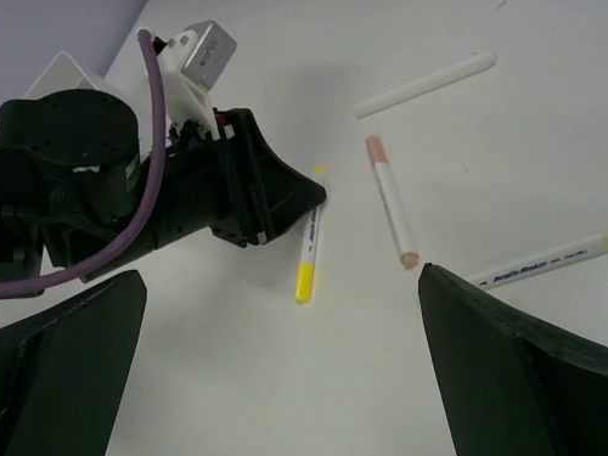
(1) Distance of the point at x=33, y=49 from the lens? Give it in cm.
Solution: 72.2 cm.
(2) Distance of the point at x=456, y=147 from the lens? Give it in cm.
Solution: 36.1 cm.
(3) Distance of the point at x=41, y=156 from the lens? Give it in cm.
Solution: 22.8 cm.
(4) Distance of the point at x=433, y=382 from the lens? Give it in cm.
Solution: 30.7 cm.
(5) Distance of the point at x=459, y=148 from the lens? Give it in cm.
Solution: 36.0 cm.
